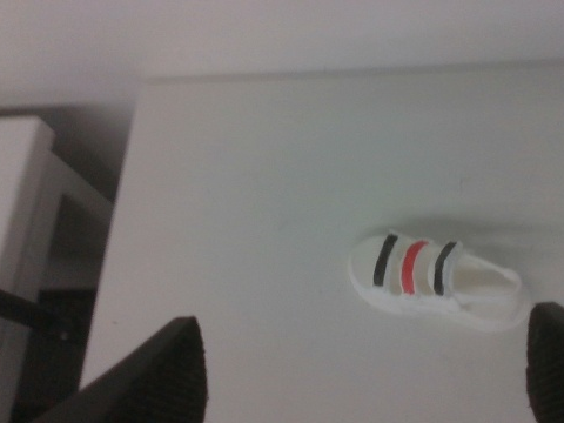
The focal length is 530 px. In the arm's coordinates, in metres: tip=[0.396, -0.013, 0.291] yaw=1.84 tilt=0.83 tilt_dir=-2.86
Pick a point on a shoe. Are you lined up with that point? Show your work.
Shoe: at (436, 282)
Going straight down, the gripper lands: below the image
Error right in the image ≈ 0.044 m
Error up in the image ≈ 0.089 m
Image right, in the arm's axes = (cos(yaw), sin(yaw)) = (cos(1.84), sin(1.84)) = (-0.266, 0.964)
Image up, in the arm's axes = (-sin(yaw), cos(yaw)) = (-0.964, -0.266)
Move = error right × image right + error up × image up = 0.044 × (-0.266, 0.964) + 0.089 × (-0.964, -0.266) = (-0.098, 0.019) m
Target = tip + move = (0.396, -0.013) + (-0.098, 0.019) = (0.298, 0.006) m
Length of the move = √((-0.098)² + 0.019²) = 0.100 m
Lined up (within 0.02 m)? 0.100 ≥ 0.02, so no
